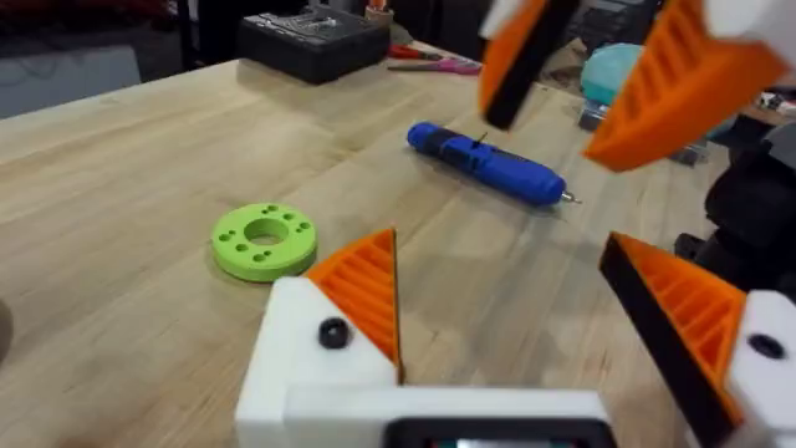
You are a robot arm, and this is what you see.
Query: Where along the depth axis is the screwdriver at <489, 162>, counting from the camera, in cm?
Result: 53.7 centimeters
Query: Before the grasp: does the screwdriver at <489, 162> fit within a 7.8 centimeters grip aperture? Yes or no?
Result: Yes
